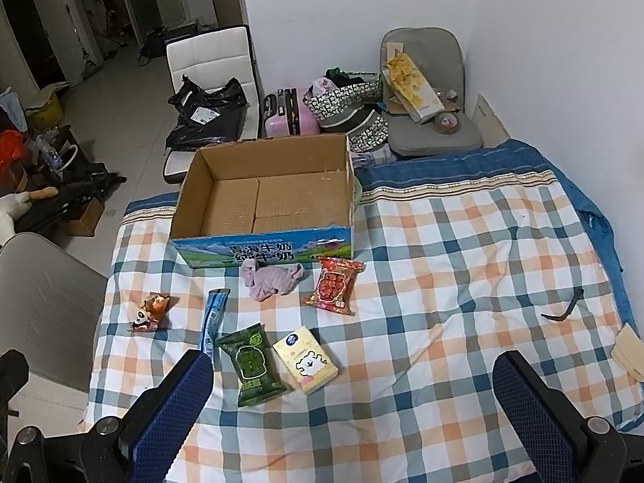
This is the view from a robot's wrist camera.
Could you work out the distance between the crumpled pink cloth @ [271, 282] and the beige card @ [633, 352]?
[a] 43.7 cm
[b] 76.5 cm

b

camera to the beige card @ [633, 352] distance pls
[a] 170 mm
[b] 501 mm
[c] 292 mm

b

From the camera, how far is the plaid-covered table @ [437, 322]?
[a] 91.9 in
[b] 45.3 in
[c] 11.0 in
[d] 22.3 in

d

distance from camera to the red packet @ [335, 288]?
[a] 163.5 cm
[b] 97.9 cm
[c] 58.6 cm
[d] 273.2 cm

c

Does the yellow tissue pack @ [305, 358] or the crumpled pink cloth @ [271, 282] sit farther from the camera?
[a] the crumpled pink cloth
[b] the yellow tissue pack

a

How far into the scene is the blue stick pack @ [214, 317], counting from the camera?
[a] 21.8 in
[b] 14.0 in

a

